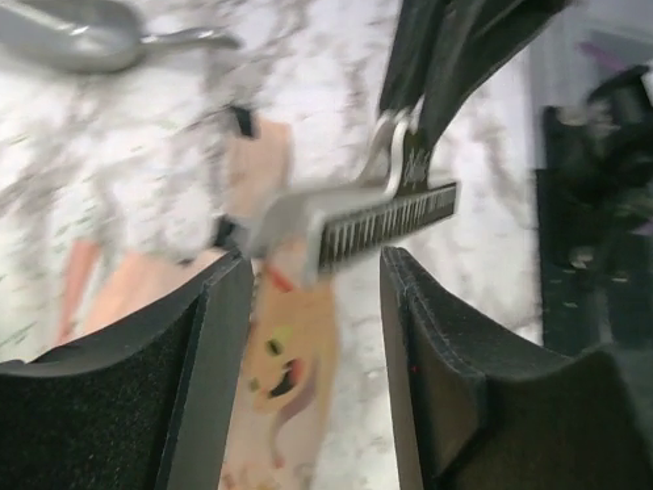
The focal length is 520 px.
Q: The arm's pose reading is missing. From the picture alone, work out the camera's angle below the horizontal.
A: 66°
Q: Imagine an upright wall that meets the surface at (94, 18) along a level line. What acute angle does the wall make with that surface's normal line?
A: 28°
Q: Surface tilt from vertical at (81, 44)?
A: 83°
